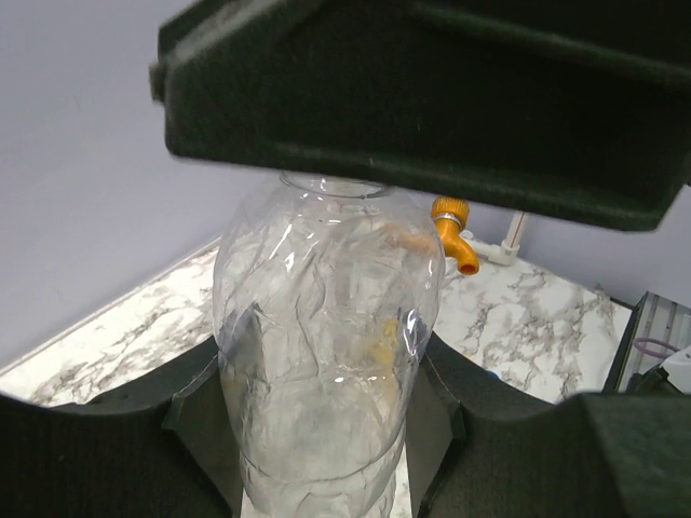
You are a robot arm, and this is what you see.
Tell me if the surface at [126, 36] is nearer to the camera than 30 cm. No
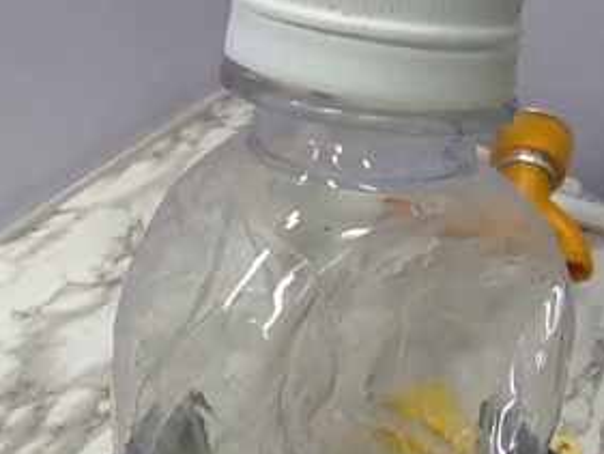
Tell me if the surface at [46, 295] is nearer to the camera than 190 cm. Yes
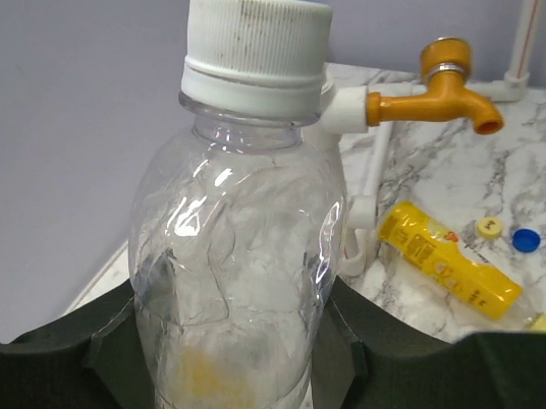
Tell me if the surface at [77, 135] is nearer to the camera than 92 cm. Yes
